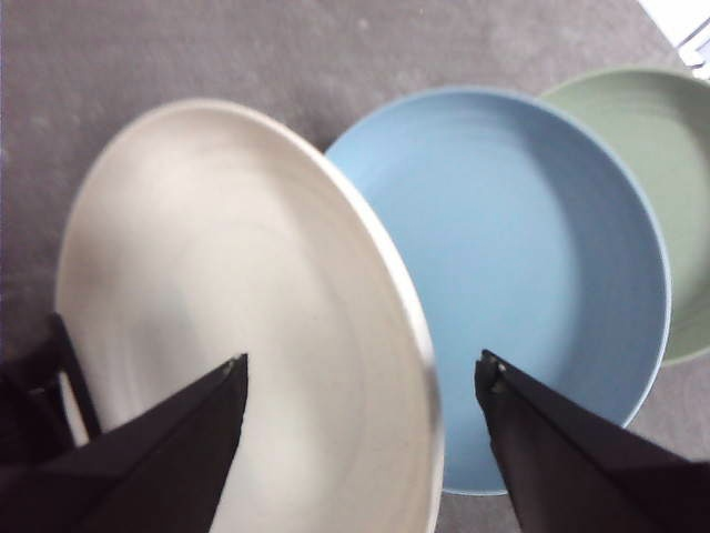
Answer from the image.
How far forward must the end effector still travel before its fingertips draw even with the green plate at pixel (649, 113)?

Looks like 233 mm.

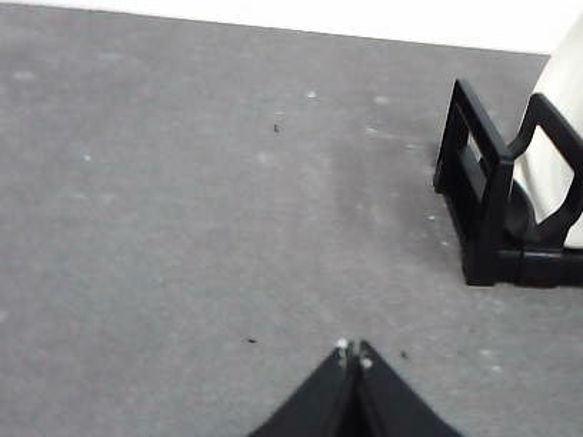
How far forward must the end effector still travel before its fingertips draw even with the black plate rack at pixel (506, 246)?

Looks like 227 mm.

